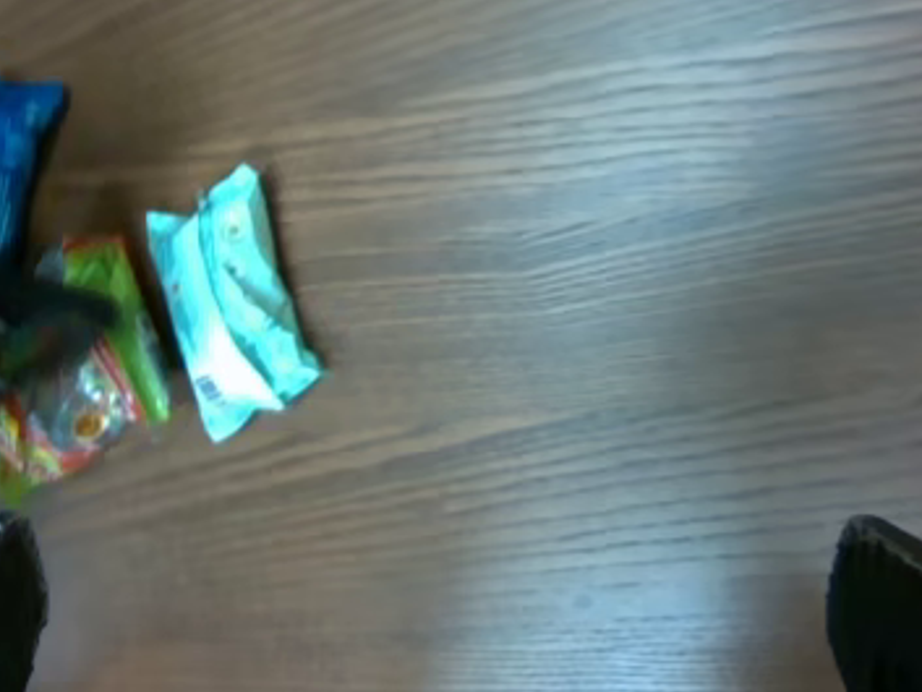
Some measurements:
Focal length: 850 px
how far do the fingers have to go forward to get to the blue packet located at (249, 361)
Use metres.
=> Roughly 0.289 m ahead of the tips.
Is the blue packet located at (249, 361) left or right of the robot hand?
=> The answer is left.
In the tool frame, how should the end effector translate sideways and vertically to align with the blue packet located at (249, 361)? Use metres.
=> It's 0.092 m to the left and 0.156 m down.
